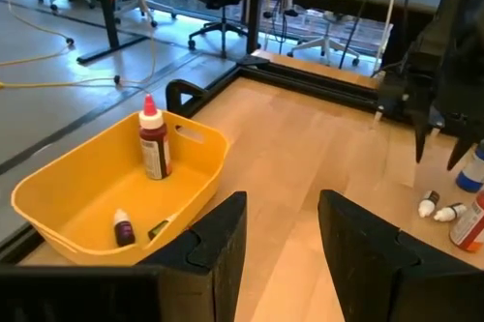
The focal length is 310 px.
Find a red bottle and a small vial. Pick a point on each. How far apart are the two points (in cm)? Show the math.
Red bottle: at (152, 132), depth ≈ 38.8 cm
Small vial: at (430, 201), depth ≈ 42.4 cm
Gap in the image plane ≈ 37.7 cm
Depth gap = 42.4 - 38.8 = 3.6 cm
Total distance = √(gap in the image plane² + depth gap²) = √(37.7² + 3.6²) = 37.9 cm
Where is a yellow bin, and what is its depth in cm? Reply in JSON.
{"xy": [68, 197], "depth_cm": 35.0}
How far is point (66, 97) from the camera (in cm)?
218.2
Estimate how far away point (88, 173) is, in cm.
37.0
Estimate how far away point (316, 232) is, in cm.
38.3
